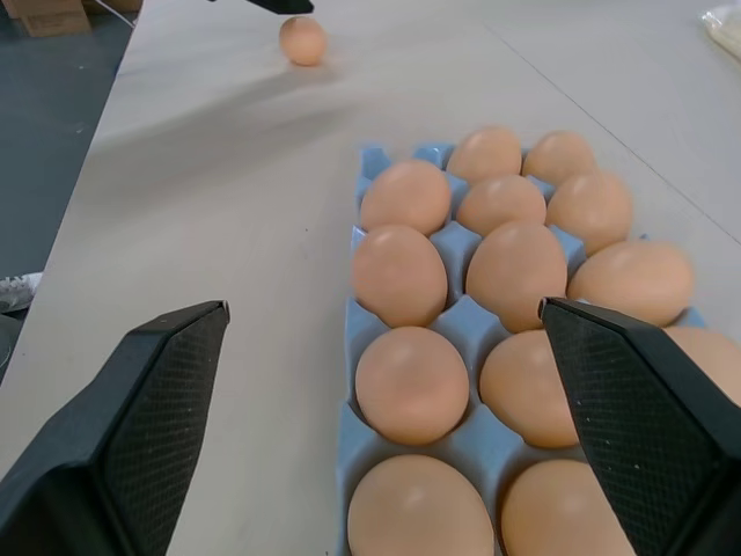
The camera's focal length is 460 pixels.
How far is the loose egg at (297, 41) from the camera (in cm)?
40.1
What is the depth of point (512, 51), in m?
0.461
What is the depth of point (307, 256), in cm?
25.0
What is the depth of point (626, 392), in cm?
7.1
